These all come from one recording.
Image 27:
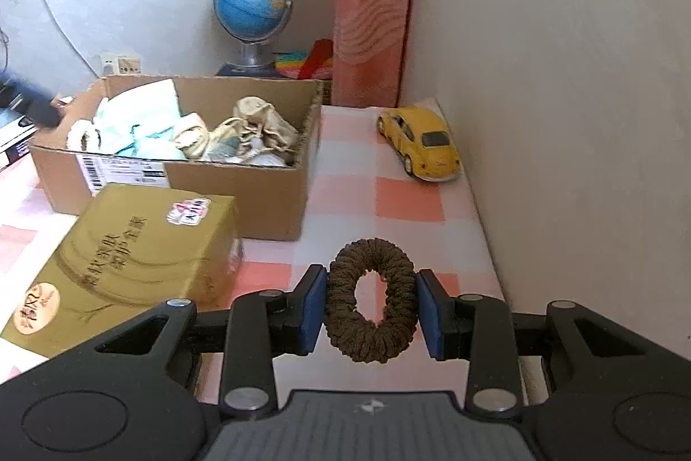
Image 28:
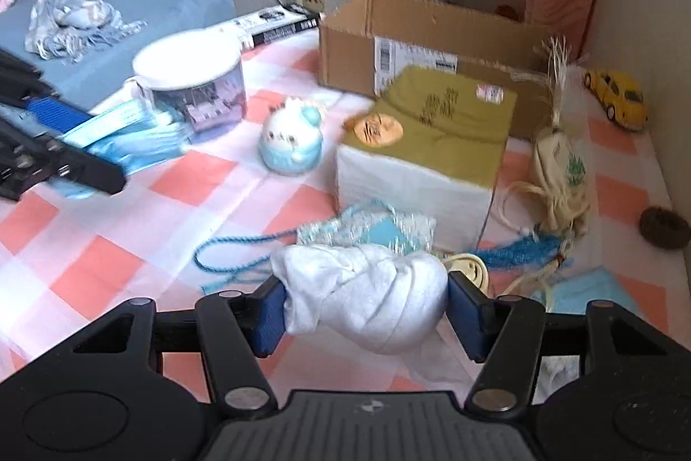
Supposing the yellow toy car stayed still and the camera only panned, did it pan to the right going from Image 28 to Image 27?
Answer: yes
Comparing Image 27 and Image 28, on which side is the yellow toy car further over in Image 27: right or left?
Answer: left
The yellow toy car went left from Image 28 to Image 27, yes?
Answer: yes
